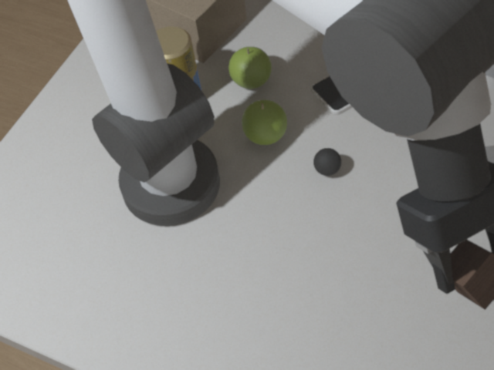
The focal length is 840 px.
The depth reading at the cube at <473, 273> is 73 cm.
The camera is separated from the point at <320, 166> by 117 cm.
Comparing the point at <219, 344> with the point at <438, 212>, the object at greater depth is the point at <219, 344>.
